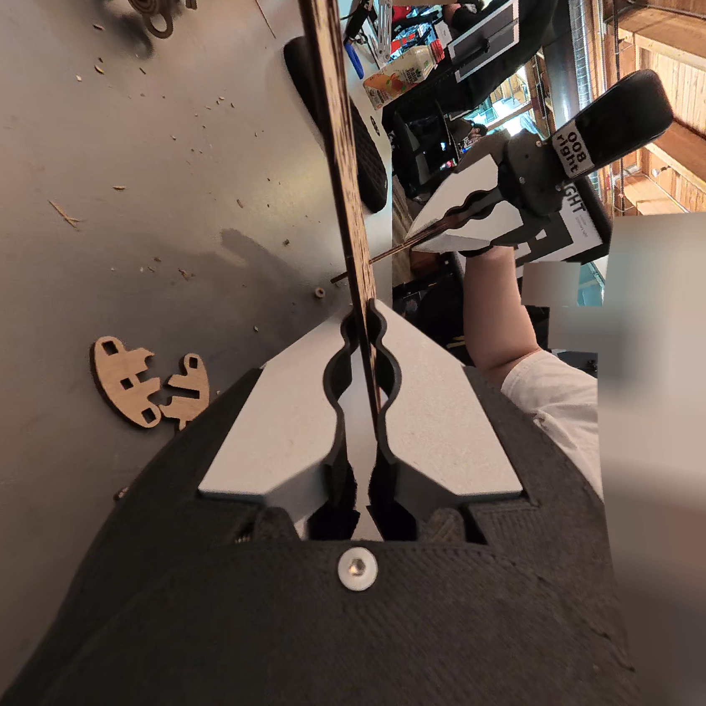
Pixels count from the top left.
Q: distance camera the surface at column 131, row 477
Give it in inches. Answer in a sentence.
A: Along the camera's viewing axis, the surface at column 131, row 477 is 4.2 in out.
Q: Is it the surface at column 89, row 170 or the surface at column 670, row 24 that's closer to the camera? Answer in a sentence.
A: Between the surface at column 89, row 170 and the surface at column 670, row 24, the one more in the foreground is the surface at column 89, row 170.
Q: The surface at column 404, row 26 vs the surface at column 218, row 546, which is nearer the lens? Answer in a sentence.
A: Comparing the surface at column 404, row 26 and the surface at column 218, row 546, the smaller distance from the camera belongs to the surface at column 218, row 546.
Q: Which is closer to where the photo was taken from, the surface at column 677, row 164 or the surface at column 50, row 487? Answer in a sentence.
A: The nearer to the camera, of the surface at column 677, row 164 and the surface at column 50, row 487, is the surface at column 50, row 487.
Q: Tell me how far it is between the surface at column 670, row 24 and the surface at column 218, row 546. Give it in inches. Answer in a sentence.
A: The surface at column 670, row 24 and the surface at column 218, row 546 are 244.7 in apart.
